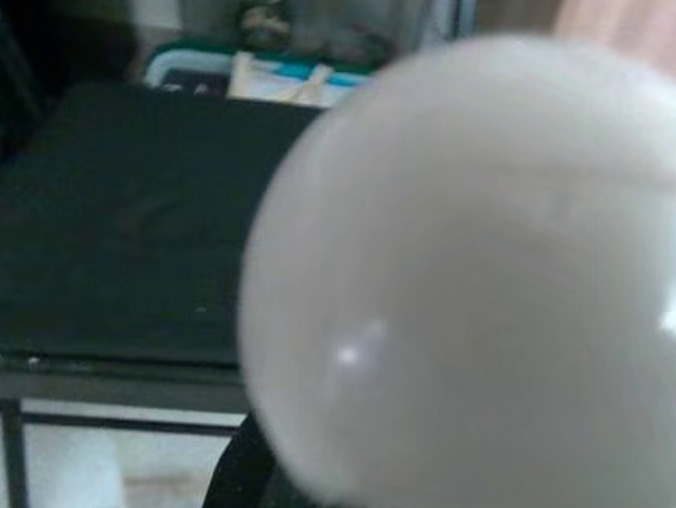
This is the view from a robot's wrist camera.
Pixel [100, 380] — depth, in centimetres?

roughly 46.0cm

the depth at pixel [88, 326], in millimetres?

roughly 471mm

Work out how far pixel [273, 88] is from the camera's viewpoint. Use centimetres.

roughly 104.3cm

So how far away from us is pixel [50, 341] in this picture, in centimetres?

roughly 46.2cm

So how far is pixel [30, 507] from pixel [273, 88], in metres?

roughly 0.699m

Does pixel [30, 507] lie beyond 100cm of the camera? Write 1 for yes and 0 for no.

0

